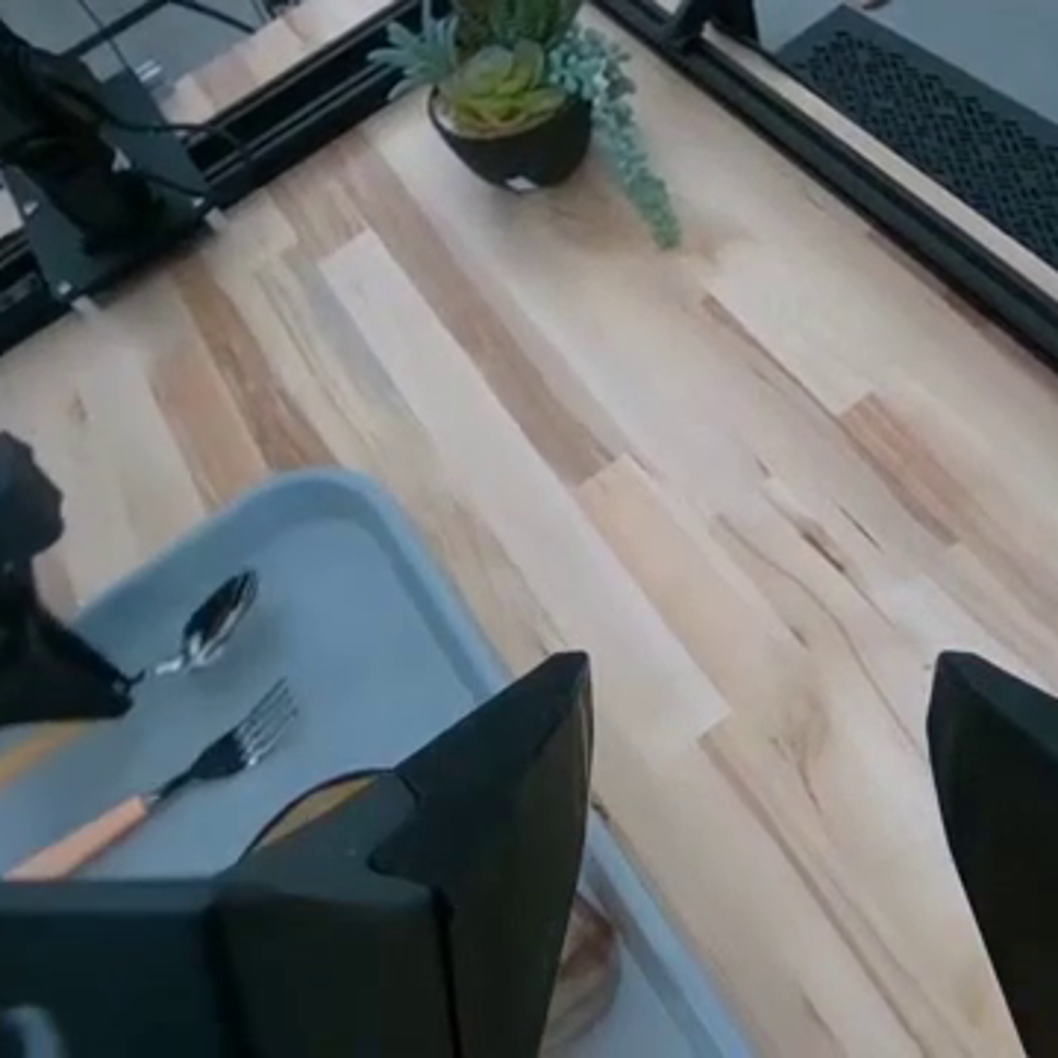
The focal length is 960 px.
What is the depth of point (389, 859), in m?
0.062
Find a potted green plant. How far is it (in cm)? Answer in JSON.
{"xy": [521, 74], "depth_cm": 55.9}
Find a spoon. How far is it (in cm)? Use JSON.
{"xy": [213, 621], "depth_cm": 49.5}
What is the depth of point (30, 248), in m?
0.686
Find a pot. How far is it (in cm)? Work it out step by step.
Pixel: (527, 160)
Opposite edges: (447, 141), (585, 144)
Apparent span = sqrt((585 - 447)**2 + (144 - 141)**2) = 138 px
Physical span ~ 8.5 cm
Depth = focal length * physical span / apparent span = 960 * 8.5 / 138 = 59.1 cm
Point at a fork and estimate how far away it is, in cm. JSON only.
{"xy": [245, 745], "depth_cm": 47.5}
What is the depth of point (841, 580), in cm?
44.9
